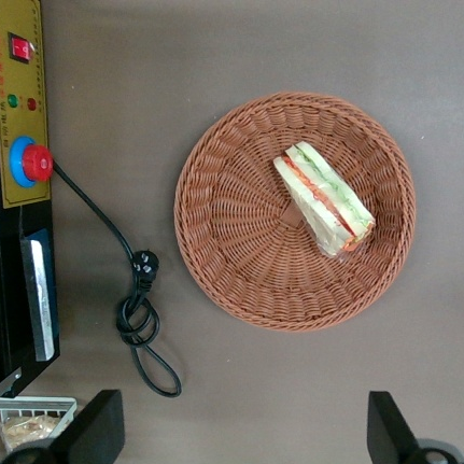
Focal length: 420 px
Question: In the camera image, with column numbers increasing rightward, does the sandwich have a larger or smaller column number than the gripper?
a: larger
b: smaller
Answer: a

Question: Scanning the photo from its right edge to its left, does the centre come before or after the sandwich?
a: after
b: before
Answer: a

